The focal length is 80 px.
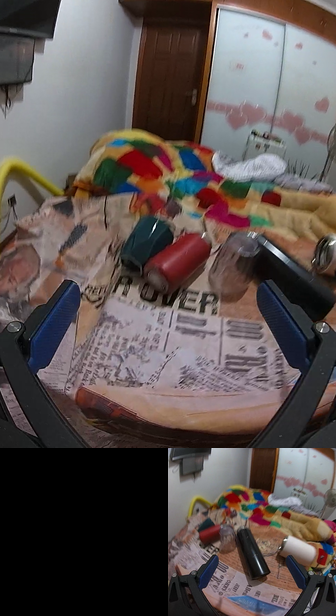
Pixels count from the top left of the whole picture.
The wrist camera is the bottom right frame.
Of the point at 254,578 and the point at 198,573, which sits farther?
the point at 254,578

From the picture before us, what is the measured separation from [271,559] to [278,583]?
0.10 metres

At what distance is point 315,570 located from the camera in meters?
0.36

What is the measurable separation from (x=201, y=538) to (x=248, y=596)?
28.3cm

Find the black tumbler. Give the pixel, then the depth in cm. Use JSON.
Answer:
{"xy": [253, 552], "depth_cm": 24.1}

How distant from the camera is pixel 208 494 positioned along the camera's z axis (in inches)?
49.27

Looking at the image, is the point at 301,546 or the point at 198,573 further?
the point at 301,546

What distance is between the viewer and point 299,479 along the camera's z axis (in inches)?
53.07

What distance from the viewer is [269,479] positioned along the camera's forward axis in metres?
2.15

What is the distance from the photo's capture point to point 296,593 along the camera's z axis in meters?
0.18

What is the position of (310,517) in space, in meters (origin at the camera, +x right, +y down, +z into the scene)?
(0.483, -0.120, 0.518)

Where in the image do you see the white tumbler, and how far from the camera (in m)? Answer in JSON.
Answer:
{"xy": [298, 551], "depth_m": 0.234}

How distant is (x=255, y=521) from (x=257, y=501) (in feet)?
1.33

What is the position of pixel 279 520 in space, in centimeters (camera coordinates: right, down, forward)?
(22.2, -9.6, 62.4)

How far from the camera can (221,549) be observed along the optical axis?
1.021ft

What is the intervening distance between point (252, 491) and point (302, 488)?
1.43m

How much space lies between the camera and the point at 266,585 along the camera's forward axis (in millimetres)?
217

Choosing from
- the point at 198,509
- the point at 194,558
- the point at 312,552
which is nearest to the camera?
the point at 312,552

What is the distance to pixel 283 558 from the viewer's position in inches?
11.47
